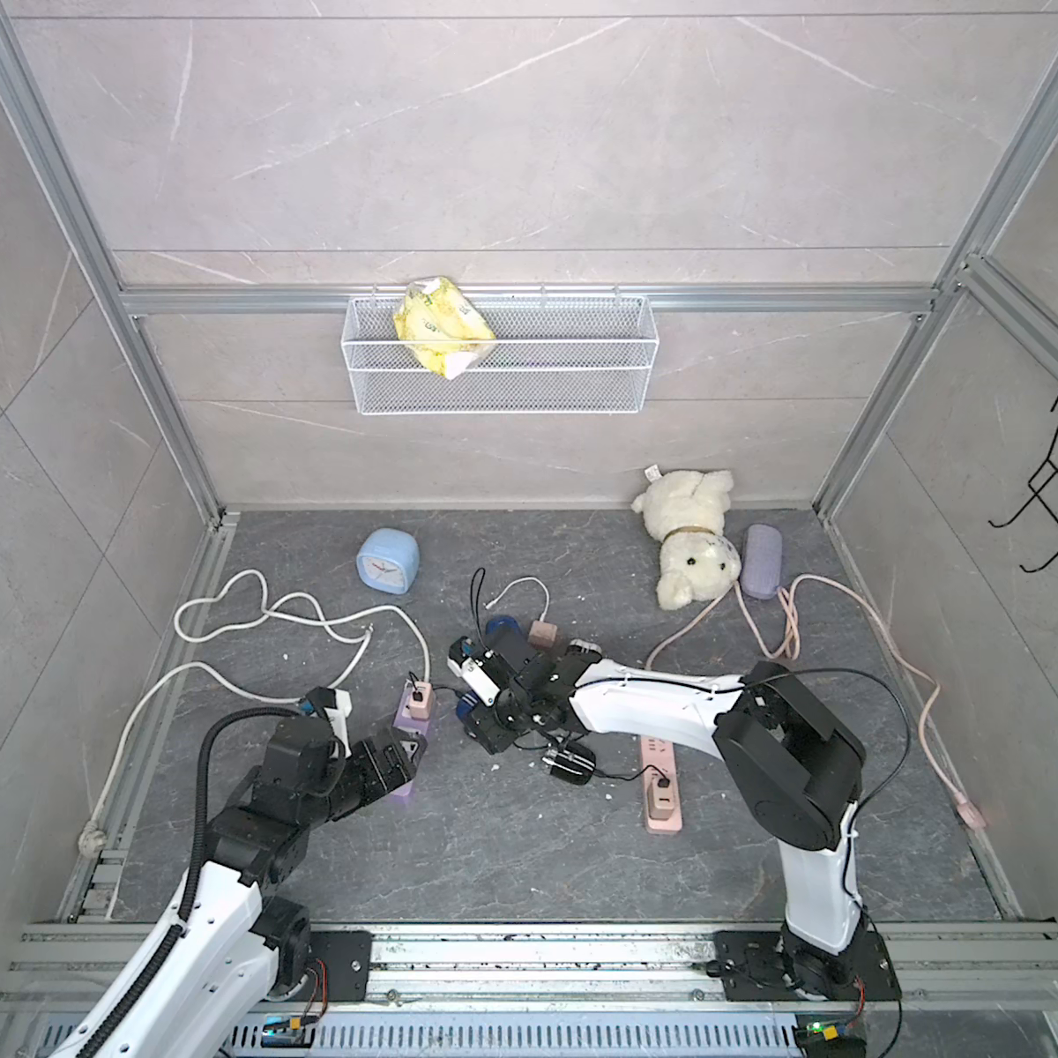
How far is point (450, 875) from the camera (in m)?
0.82
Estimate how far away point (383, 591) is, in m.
1.10
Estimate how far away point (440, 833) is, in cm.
85.3
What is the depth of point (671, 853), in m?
0.83
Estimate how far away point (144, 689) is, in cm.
104.4
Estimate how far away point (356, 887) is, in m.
0.81
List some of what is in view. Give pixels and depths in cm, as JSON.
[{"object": "white teddy bear", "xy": [699, 559], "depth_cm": 104.8}, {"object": "pink power cord", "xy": [971, 811], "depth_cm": 89.2}, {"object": "lavender oval case", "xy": [761, 571], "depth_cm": 109.6}]
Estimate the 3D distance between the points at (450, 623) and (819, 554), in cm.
68.0
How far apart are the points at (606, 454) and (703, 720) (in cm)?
72.1
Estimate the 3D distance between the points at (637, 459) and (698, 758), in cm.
53.9
